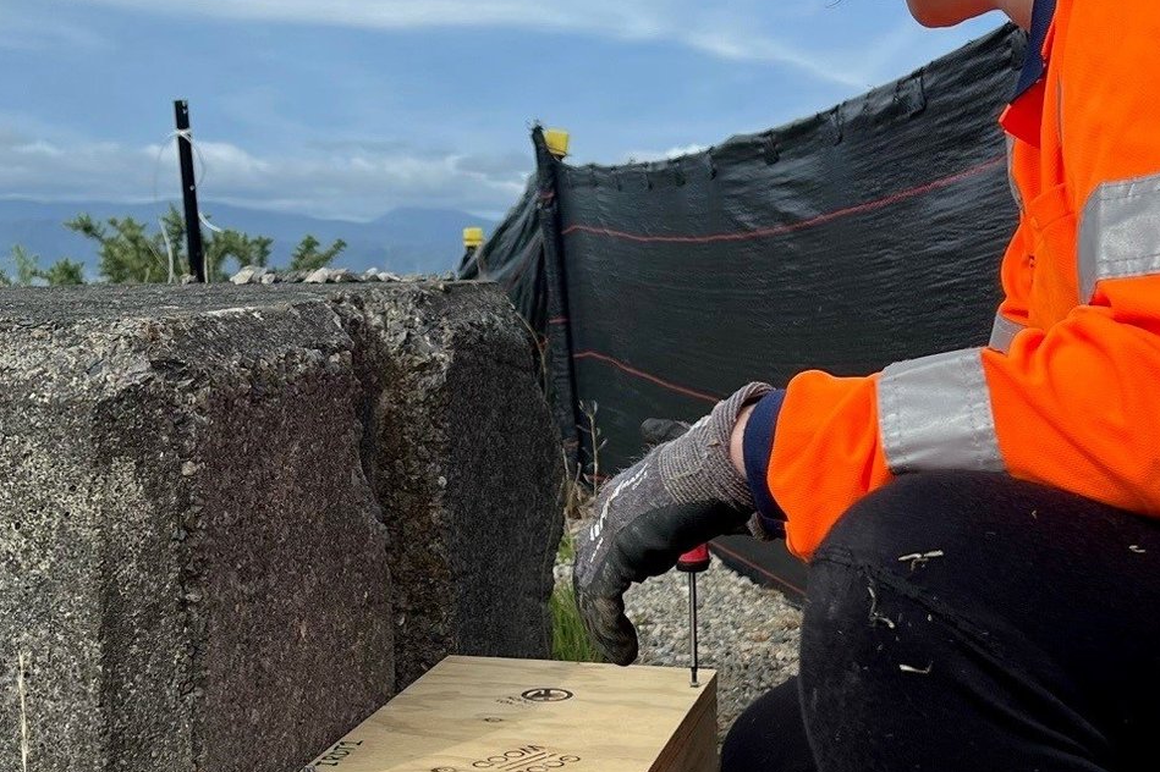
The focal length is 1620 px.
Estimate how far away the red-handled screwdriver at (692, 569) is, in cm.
206.6
